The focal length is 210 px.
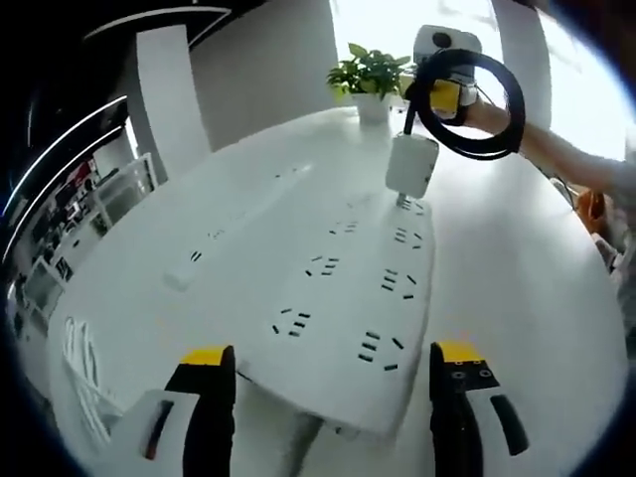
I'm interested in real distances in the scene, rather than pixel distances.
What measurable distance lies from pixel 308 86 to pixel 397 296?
2436 mm

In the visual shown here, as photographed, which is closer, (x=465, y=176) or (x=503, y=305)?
(x=503, y=305)

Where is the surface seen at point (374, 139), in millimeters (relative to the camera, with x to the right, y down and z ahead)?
(119, -282, 477)

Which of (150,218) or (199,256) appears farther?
(150,218)

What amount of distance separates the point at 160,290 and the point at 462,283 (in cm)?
30.0

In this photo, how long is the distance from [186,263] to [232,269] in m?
0.075

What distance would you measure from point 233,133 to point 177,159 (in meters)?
0.870

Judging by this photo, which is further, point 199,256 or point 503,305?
point 199,256

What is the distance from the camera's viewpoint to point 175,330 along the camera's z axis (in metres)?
0.140

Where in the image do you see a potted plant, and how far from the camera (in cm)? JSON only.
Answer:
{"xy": [367, 78], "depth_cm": 57.9}

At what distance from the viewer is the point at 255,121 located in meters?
2.208

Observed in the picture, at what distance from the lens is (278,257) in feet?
0.634

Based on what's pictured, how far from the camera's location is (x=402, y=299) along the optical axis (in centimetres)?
11.4

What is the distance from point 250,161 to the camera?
0.465 metres

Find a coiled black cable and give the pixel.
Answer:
(467, 105)

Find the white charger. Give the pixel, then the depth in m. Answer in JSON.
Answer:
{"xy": [410, 164], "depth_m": 0.146}

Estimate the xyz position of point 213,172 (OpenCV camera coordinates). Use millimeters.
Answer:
(-303, -205, 470)

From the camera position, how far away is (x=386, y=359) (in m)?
0.091

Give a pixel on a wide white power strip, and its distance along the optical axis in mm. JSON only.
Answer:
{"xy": [348, 319], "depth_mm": 106}

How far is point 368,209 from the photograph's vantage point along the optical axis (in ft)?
0.575

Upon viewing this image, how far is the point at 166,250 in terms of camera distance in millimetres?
233
